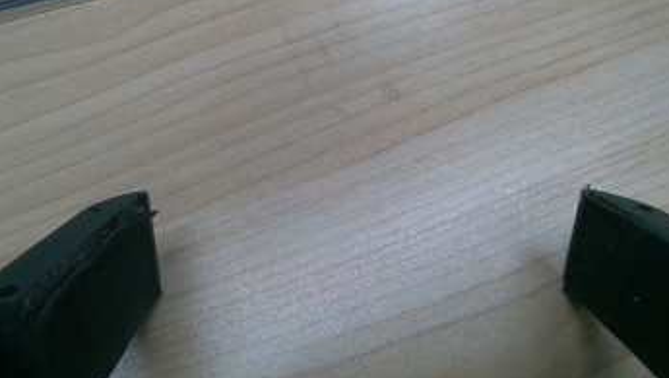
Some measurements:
Can you tell how far point (642, 59) is from the camera (inches)? Roughly is fine. Return JSON. Answer: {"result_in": 5}
Camera distance of point (652, 126) (inches)? Roughly is fine. Return JSON. Answer: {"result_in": 5}
farther from camera: point (477, 113) or point (134, 198)? Return JSON. Answer: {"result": "point (477, 113)"}
point (373, 328) further than 1.8 inches from cam
Return JSON. Answer: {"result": true}
